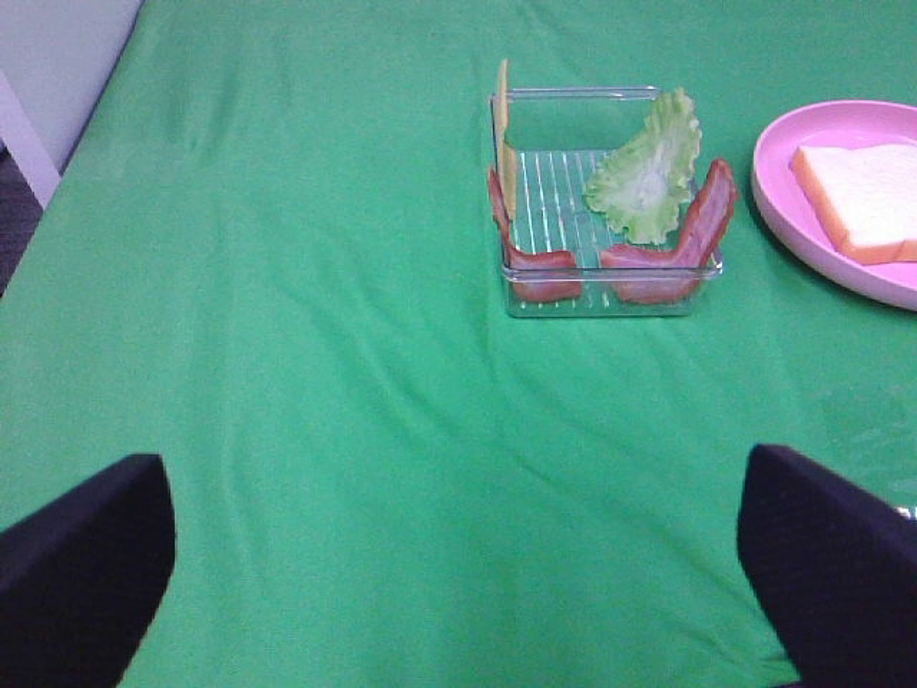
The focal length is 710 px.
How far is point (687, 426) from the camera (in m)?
0.411
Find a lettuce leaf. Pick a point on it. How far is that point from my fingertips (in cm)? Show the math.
Where the fingertips would meet: pixel (455, 498), depth ≈ 12.1 cm
Lettuce leaf: pixel (641, 182), depth ≈ 52.4 cm
Ahead = object depth - fingertip depth = 52.4 - 12.1 = 40.3 cm
Right of the fingertips ≈ 13.7 cm
Down from the fingertips ≈ -12.8 cm
Total distance = sqrt(ahead^2 + right^2 + down^2) = sqrt(40.3^2 + 13.7^2 + (-12.8)^2) = 44.4 cm
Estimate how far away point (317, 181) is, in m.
0.546
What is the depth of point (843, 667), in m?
0.094
